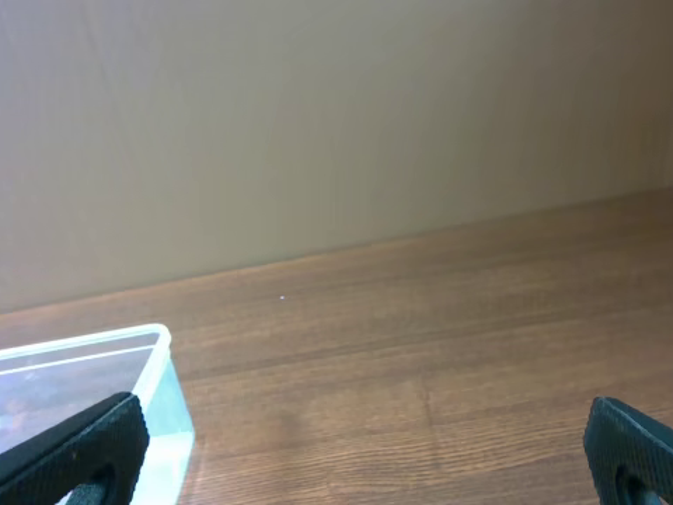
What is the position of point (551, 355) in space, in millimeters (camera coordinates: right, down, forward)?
(177, 85, 362)

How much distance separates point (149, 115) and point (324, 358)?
1.157 ft

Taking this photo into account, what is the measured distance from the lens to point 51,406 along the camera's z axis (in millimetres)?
349

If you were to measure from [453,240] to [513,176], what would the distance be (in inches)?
4.83

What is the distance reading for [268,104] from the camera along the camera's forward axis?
54.3 cm

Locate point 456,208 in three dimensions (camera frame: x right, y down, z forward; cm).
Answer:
(16.5, -6.1, 61.5)

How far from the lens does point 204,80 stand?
52.9cm

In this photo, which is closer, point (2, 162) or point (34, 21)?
point (34, 21)

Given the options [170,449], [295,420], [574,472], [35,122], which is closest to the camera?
[574,472]

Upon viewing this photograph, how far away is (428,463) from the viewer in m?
0.294

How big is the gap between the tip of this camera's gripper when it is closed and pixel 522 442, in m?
0.248

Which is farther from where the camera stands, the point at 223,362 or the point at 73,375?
the point at 223,362

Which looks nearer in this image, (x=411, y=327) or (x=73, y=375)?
(x=73, y=375)

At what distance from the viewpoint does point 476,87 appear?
54.7cm

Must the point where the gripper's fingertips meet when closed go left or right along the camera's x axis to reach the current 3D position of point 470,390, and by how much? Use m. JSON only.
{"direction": "right", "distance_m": 0.097}

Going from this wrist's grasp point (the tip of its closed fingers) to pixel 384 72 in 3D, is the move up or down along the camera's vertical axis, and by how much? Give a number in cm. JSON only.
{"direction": "up", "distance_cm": 24.8}

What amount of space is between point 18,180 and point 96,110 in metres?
0.136

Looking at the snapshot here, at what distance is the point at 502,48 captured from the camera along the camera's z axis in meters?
0.529

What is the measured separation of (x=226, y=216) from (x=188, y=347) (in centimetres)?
19.1

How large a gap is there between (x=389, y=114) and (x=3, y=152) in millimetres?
457

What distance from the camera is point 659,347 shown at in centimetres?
34.4

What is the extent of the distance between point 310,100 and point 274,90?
4.3 centimetres

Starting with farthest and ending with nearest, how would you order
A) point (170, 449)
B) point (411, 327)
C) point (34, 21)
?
point (34, 21)
point (411, 327)
point (170, 449)

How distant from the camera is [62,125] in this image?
545mm

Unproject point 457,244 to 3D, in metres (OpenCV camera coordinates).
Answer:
(0.157, -0.010, 0.577)

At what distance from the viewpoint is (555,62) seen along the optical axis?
1.766ft

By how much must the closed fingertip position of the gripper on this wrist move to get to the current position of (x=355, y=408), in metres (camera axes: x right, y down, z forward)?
(0.009, 0.087, 0.258)
